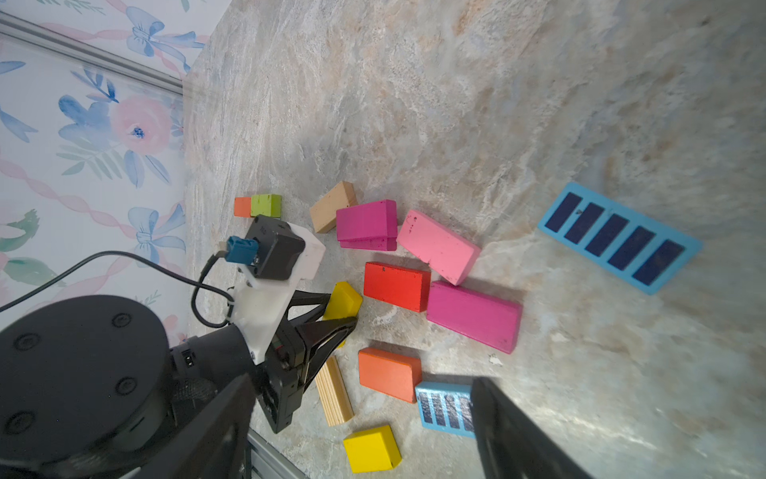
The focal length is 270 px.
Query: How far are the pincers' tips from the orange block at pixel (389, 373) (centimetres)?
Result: 15.2 cm
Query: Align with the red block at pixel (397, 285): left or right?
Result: right
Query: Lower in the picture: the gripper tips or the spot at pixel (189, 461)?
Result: the spot at pixel (189, 461)
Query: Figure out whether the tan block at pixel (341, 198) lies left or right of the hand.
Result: left
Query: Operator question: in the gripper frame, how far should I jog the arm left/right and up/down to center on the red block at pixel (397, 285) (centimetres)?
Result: 2.5 cm right, 4.6 cm down
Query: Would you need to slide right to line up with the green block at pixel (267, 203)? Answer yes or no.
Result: no
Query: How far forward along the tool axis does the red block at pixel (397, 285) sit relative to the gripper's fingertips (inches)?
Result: 5.0 in
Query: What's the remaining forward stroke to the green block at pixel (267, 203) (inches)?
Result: 11.5 in
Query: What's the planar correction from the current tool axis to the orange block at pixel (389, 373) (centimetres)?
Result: 1.9 cm right, 11.4 cm down
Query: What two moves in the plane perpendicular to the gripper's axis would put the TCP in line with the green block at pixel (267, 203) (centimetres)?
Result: 14.1 cm left, 3.7 cm down
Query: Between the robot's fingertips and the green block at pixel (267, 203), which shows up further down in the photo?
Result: the robot's fingertips
